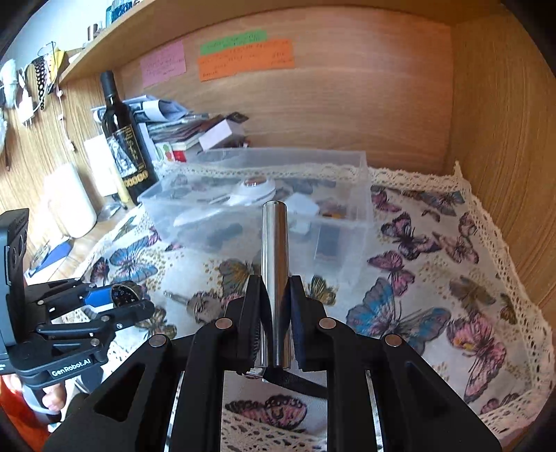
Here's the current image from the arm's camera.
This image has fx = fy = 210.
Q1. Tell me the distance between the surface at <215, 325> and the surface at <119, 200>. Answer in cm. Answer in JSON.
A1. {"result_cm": 49.8}

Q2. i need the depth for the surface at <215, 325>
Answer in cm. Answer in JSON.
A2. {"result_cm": 7.6}

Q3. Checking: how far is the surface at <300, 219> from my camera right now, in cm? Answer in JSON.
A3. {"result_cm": 16.2}

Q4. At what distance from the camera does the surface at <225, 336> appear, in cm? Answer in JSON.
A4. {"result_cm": 7.3}

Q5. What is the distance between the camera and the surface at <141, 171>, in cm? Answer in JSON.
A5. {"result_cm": 34.6}

